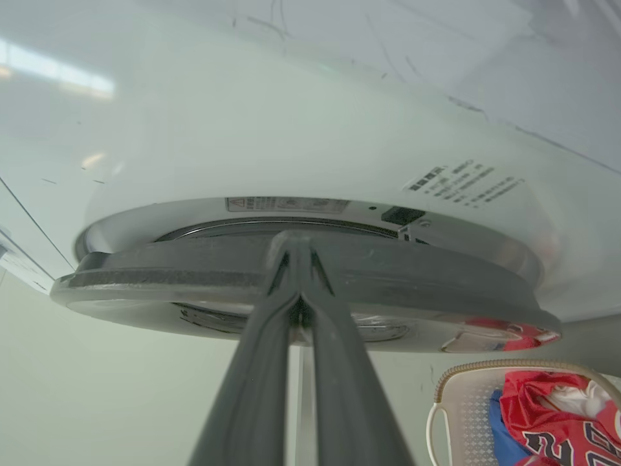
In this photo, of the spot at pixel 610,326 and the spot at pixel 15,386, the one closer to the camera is the spot at pixel 610,326.
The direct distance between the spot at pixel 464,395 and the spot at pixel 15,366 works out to 110 centimeters.
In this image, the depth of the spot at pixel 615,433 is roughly 40 centimeters.
